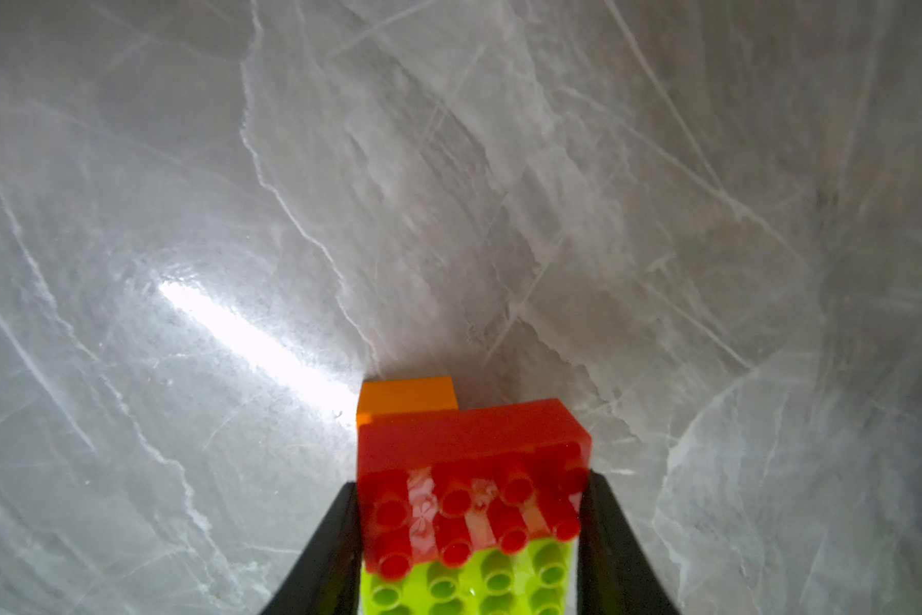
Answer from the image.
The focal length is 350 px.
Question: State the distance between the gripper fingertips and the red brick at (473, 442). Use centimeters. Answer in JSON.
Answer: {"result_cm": 2}

